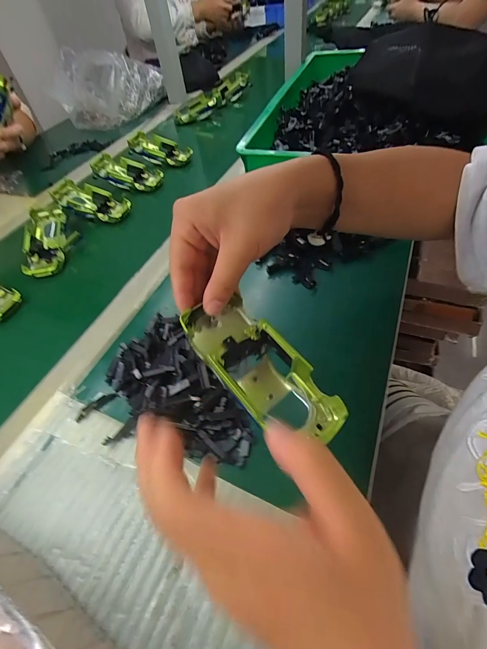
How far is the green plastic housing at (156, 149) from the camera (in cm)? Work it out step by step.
Endpoints: (129, 138), (189, 162)
Physical size ≈ 13.7 cm
Size in the image = √((189 - 129)² + (162 - 138)²) = 65 px
Focal length ≈ 320 px
Depth = focal length × physical size / size in the image = 320 × 13.7 / 65 = 67.4 cm
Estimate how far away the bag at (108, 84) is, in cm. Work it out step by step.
Endpoints: (51, 90), (165, 90)
Physical size ≈ 30.5 cm
Size in the image = 165 - 51 = 114 px
Depth = focal length × physical size / size in the image = 320 × 30.5 / 114 = 85.6 cm
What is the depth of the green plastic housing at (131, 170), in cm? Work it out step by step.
Endpoints: (91, 160), (160, 187)
Physical size ≈ 14.4 cm
Size in the image = √((160 - 91)² + (187 - 160)²) = 74 px
Depth = focal length × physical size / size in the image = 320 × 14.4 / 74 = 62.3 cm
